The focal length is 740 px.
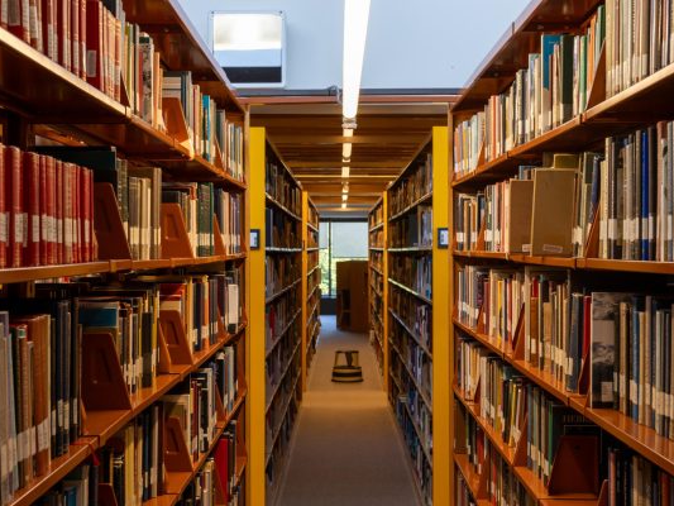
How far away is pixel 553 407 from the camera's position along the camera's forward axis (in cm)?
234

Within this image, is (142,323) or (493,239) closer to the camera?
(142,323)

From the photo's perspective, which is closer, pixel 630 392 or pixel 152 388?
pixel 630 392

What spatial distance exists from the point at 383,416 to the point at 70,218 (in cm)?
633

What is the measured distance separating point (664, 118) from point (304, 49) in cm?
417

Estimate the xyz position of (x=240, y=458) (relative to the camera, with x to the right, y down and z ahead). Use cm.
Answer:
(-53, 113, 407)

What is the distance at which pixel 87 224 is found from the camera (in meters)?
1.70

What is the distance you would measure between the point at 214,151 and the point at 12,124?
152 cm

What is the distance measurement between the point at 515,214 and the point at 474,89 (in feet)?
3.73

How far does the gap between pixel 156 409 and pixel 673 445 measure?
1.55 metres

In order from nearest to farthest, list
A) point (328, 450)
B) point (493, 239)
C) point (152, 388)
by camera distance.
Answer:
point (152, 388), point (493, 239), point (328, 450)

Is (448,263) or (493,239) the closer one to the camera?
(493,239)

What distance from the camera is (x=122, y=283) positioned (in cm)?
259

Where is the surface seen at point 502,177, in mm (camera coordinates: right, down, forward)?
(832, -378, 3691)

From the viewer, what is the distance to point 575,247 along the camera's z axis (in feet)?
7.24

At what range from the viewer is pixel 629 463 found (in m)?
1.80

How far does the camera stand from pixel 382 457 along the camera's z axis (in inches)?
243

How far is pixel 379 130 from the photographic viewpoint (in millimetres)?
6917

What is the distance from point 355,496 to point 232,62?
134 inches

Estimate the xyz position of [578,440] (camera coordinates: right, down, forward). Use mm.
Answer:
(714, 555, 2169)

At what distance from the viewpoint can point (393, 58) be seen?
18.5 feet

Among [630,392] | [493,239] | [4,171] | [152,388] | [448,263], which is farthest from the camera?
[448,263]

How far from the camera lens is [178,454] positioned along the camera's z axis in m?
2.69
